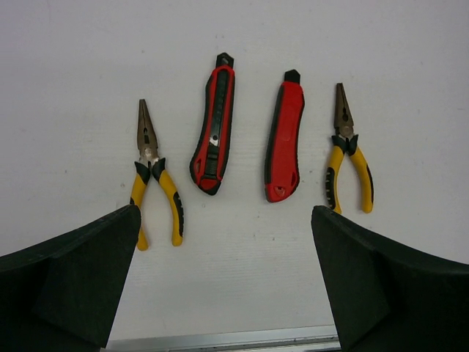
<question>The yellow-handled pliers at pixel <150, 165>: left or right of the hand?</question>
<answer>That's left.</answer>
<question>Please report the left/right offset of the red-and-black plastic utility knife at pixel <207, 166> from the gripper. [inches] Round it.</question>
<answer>Roughly 1 inch to the left for the red-and-black plastic utility knife at pixel <207, 166>.</answer>
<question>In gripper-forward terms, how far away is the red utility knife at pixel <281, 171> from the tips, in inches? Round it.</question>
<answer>Approx. 5 inches.</answer>
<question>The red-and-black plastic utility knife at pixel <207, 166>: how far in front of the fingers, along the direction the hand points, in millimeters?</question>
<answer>Approx. 124 millimeters.</answer>
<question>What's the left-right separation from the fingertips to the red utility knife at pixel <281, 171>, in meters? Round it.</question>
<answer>Something like 0.06 meters to the right.</answer>
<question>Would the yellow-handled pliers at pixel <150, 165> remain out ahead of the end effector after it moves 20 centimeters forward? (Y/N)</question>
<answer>N</answer>
